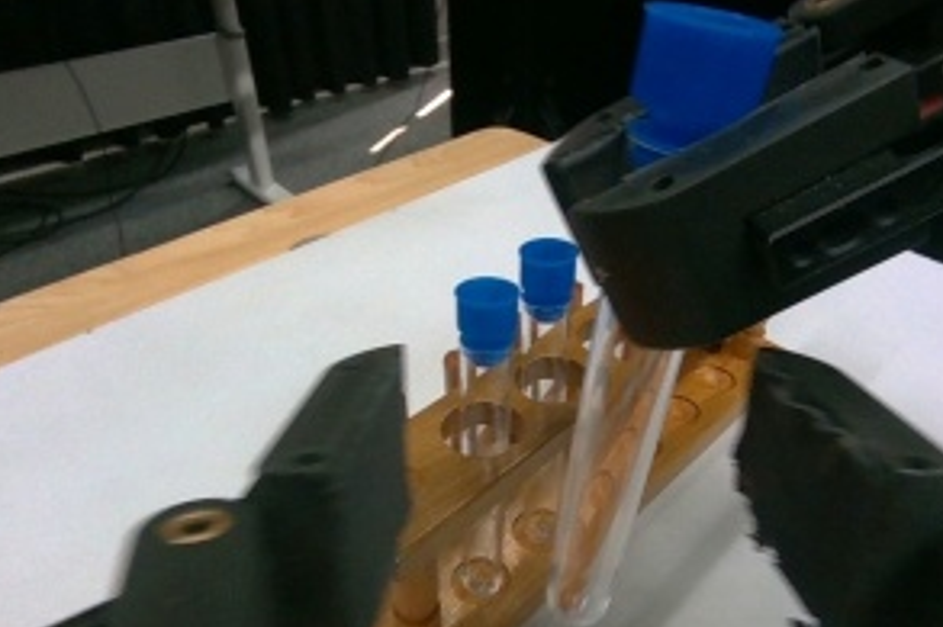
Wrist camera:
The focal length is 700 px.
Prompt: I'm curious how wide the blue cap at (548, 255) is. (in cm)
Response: To fit around the blue cap at (548, 255), the fingers should spread 1.4 centimetres.

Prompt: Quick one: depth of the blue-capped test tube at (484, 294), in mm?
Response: In this image, the depth of the blue-capped test tube at (484, 294) is roughly 177 millimetres.

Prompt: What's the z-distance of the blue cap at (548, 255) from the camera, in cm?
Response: The z-distance from the camera to the blue cap at (548, 255) is 19.0 centimetres.

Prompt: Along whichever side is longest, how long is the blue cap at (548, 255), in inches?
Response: A ruler laid along the blue cap at (548, 255) would read about 0.9 inches.

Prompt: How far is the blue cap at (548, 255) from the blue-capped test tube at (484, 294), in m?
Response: A straight line from the blue cap at (548, 255) to the blue-capped test tube at (484, 294) would be 0.025 metres long.

